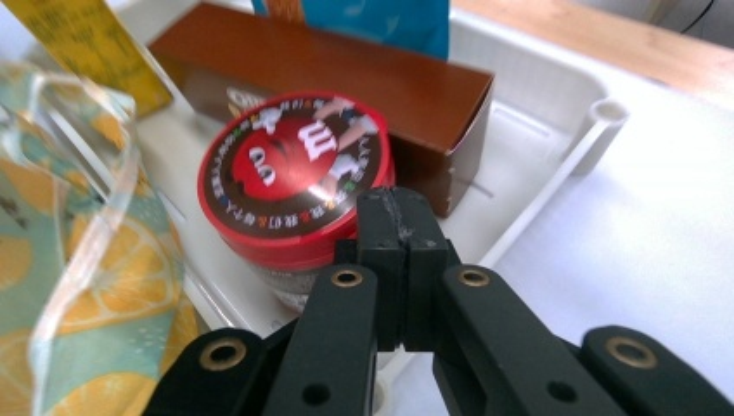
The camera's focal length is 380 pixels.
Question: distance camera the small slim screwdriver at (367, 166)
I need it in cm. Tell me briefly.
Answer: I can't see the small slim screwdriver here.

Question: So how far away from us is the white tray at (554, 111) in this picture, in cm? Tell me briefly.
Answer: From where the picture was taken, the white tray at (554, 111) is about 21.2 cm away.

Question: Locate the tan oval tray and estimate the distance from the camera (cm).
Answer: I don't see a tan oval tray.

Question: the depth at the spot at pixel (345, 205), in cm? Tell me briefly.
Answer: From the viewpoint of this photo, the spot at pixel (345, 205) is 10.2 cm away.

